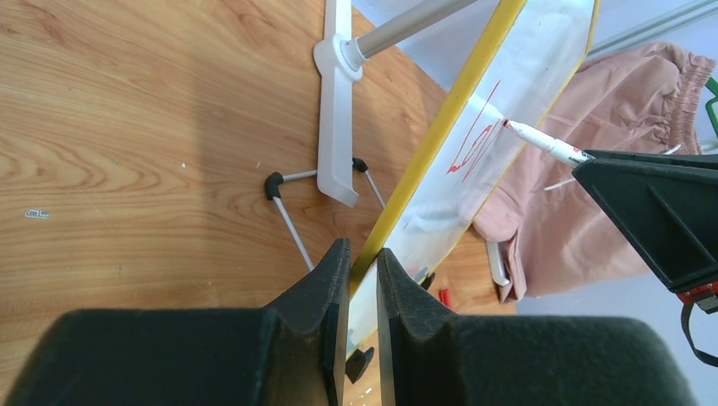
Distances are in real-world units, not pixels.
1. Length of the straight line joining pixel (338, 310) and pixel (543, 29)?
Approx. 12.5 centimeters
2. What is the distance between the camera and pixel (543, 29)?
Approx. 13.4 centimeters
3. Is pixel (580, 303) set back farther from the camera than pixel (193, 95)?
Yes
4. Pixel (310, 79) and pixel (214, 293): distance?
Approx. 24.6 centimeters
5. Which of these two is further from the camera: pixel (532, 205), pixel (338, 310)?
Pixel (532, 205)
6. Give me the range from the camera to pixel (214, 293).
Approx. 22.9 centimeters
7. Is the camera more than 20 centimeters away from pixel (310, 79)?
Yes
